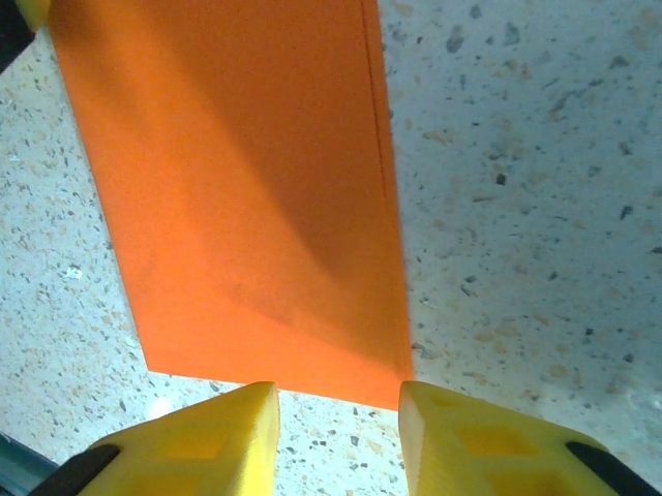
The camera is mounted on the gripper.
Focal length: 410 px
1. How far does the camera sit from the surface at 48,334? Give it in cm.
roughly 17.6 cm
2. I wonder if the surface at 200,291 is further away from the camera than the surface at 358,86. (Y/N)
Y
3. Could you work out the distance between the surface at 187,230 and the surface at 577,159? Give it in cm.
roughly 10.0 cm
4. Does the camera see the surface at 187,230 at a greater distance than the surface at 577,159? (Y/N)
Y
